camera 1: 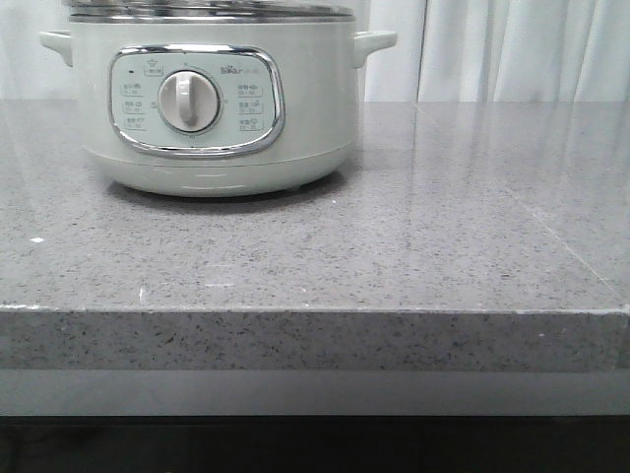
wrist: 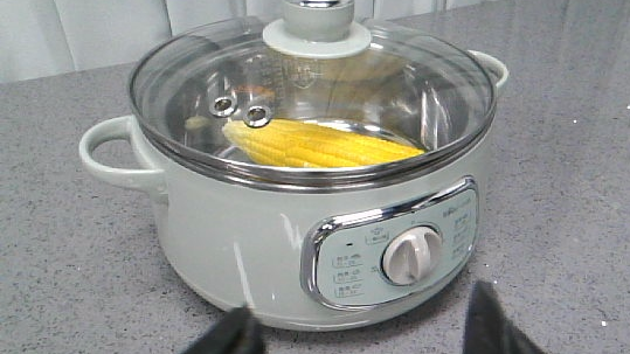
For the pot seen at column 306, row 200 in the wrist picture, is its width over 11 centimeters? Yes
